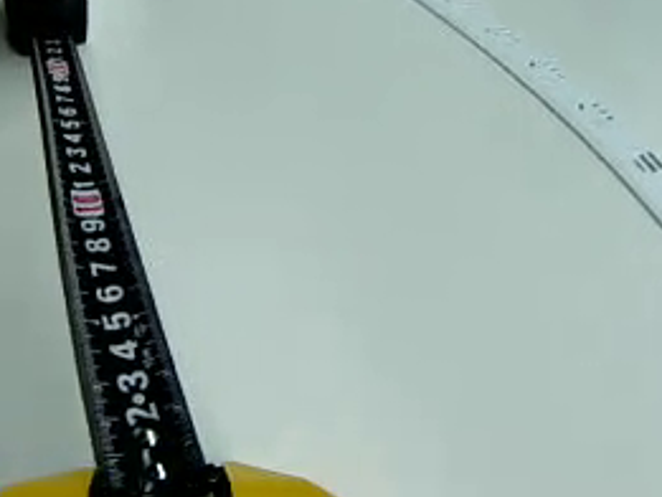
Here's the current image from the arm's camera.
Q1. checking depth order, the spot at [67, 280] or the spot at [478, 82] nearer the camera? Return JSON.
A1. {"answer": "spot at [67, 280]"}

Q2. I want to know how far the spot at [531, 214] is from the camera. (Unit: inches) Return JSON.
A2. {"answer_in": 8.3}

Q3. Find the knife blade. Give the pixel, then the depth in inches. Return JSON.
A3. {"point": null, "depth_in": null}

